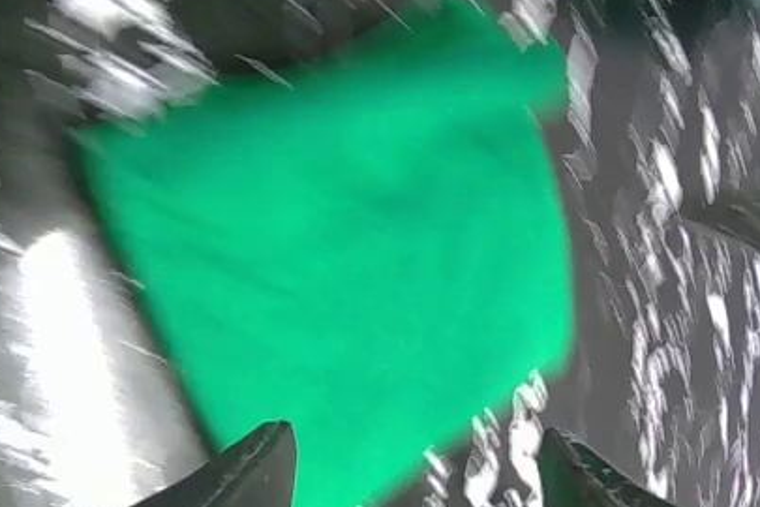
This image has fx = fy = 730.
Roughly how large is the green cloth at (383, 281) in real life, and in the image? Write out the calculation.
Actual size: about 19.8 cm
Opposite edges: (306, 67), (442, 444)
Size in pixels = sqrt((442 - 306)^2 + (444 - 67)^2) = 401 px
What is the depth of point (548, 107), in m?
0.411
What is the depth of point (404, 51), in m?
0.334
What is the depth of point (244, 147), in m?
0.296
